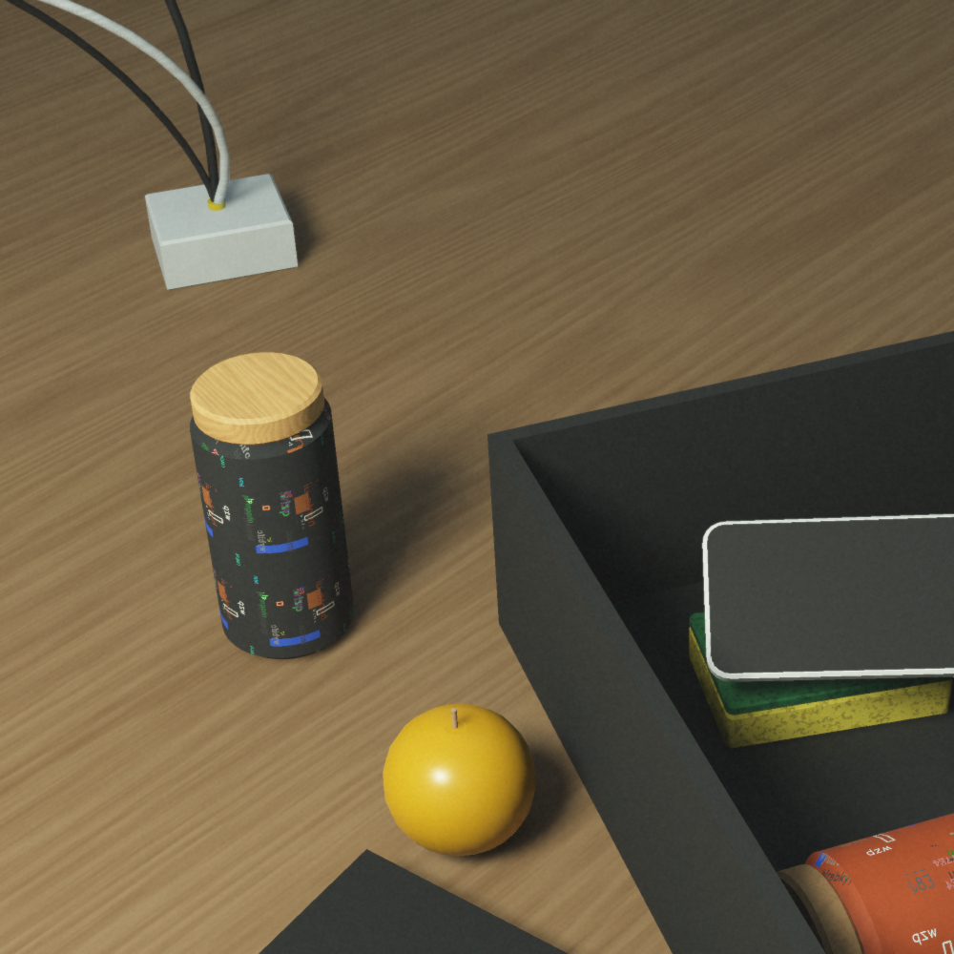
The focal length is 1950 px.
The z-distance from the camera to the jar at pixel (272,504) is 947 millimeters.
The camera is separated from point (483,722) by 871 millimeters.
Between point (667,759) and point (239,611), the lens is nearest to point (667,759).
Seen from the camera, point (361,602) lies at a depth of 1046 millimeters.
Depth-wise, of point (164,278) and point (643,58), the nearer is point (164,278).
